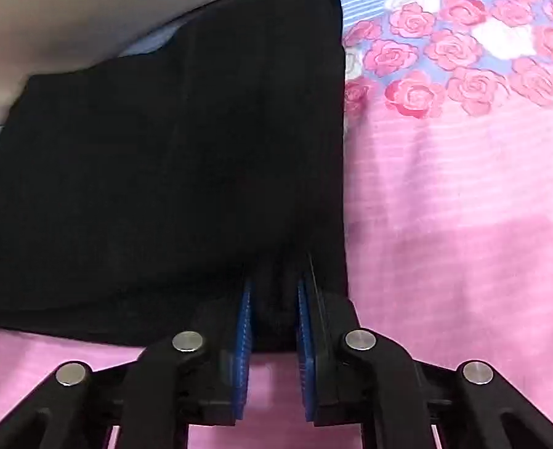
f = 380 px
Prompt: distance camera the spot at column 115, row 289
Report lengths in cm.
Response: around 15.8 cm

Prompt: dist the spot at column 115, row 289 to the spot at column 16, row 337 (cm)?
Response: around 11.2 cm

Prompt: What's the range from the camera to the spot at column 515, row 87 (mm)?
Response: around 159 mm

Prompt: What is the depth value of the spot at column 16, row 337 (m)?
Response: around 0.197 m

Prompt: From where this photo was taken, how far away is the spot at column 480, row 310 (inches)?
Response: around 4.7 in

